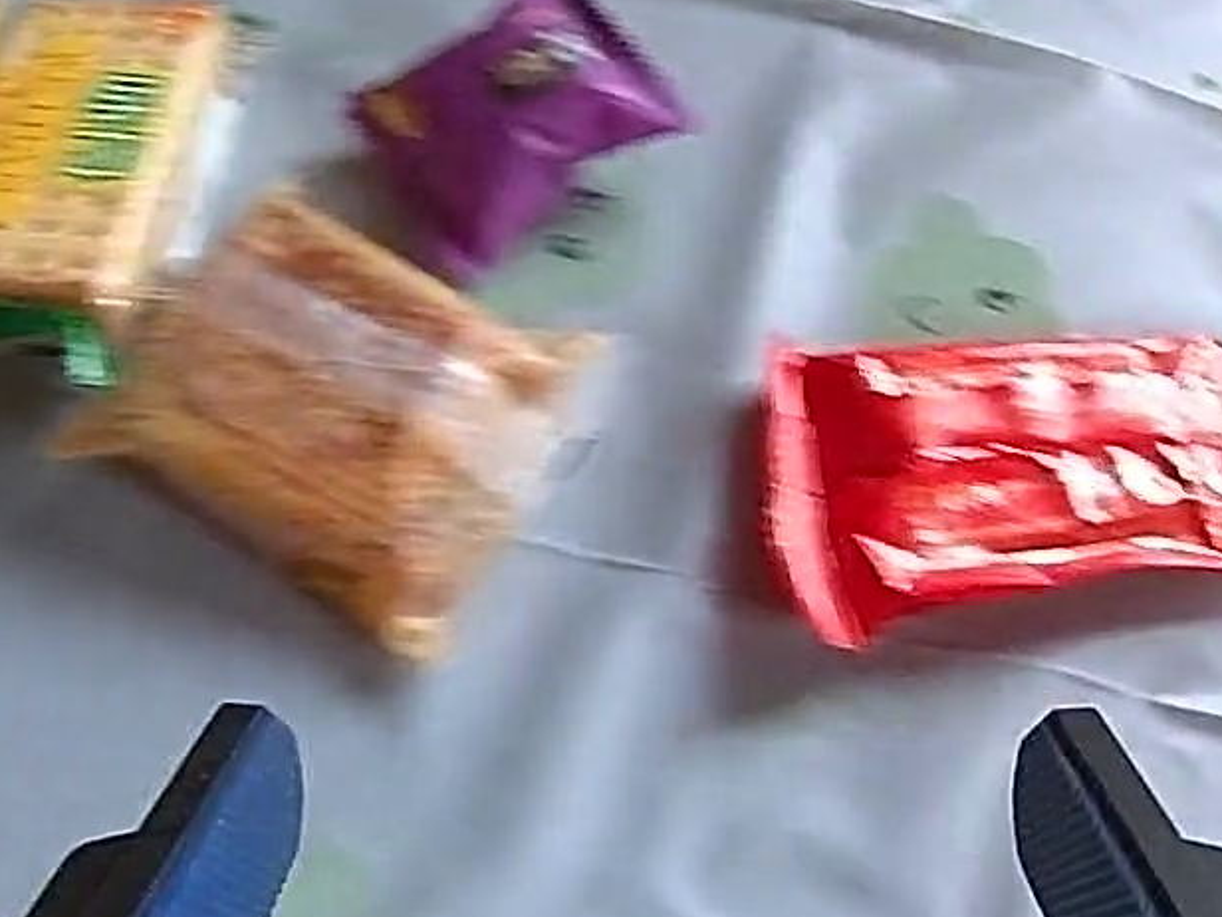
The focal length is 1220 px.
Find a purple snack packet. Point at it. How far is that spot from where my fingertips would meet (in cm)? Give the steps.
Where the fingertips would meet: pixel (663, 732), depth ≈ 12.9 cm
Purple snack packet: pixel (490, 124), depth ≈ 24.1 cm
Ahead = object depth - fingertip depth = 24.1 - 12.9 = 11.2 cm
Right of the fingertips ≈ -3.4 cm
Down from the fingertips ≈ -9.1 cm
Total distance = √(ahead² + right² + down²) = √(11.2² + (-3.4)² + (-9.1)²) = 14.8 cm
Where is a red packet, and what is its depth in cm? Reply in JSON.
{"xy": [921, 475], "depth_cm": 21.8}
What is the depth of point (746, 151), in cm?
27.5
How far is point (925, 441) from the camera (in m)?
0.22
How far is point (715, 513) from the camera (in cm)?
22.4
